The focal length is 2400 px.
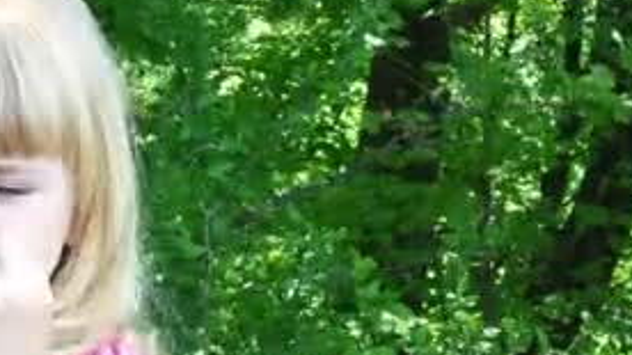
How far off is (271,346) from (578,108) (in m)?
2.16

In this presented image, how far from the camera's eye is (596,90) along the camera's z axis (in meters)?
6.54

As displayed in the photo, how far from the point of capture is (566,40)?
782 cm

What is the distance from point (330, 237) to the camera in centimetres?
508

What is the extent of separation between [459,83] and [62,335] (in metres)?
4.97

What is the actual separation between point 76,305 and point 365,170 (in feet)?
15.5

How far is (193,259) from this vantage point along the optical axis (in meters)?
4.48

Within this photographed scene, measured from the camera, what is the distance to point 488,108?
21.9 ft

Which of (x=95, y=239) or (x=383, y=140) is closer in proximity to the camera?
(x=95, y=239)

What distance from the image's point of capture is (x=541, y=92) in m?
6.66

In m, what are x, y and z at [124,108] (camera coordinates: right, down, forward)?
(-0.16, -0.06, 1.95)

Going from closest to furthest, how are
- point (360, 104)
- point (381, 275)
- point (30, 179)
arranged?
point (30, 179) → point (381, 275) → point (360, 104)

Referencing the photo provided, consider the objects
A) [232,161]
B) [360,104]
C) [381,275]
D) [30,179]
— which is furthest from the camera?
[360,104]

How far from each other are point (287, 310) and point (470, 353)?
663 millimetres

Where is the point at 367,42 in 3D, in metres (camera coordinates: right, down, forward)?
(0.12, -0.31, 5.55)

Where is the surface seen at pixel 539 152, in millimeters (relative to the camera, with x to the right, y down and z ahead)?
(639, -72, 6931)

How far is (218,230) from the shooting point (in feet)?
15.2

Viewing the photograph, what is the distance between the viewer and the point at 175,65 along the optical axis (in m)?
4.88

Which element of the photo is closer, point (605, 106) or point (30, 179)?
point (30, 179)

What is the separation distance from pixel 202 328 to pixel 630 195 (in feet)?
16.2

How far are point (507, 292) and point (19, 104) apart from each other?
20.5 ft

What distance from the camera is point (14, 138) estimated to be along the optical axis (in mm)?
1743

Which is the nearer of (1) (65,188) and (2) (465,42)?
(1) (65,188)
